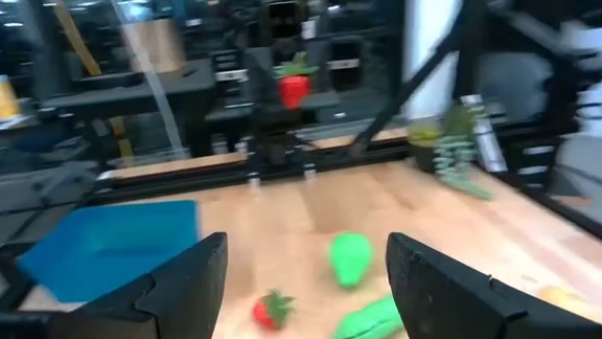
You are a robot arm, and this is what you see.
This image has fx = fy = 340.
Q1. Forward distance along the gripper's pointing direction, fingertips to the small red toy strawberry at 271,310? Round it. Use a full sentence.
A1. Along the gripper's pointing direction, the small red toy strawberry at 271,310 lies ahead of the fingertips by 7 in.

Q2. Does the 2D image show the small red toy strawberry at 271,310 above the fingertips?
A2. No.

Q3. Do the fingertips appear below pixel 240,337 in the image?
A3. No.

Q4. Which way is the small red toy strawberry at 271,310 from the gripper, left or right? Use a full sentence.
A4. To center on the small red toy strawberry at 271,310, the arm must translate left.

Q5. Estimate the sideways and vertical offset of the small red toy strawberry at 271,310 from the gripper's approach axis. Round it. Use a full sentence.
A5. The sideways and vertical offset from the gripper's axis to the small red toy strawberry at 271,310 is 1 in to the left and 7 in down.

